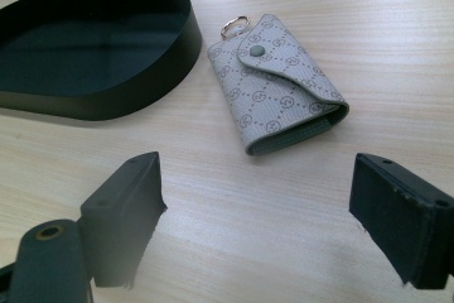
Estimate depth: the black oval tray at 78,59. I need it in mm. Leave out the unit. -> 282
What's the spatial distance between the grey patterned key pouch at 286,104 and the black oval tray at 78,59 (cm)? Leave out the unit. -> 23.5
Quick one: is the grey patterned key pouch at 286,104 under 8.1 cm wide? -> yes
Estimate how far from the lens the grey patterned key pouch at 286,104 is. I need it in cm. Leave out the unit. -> 16.4
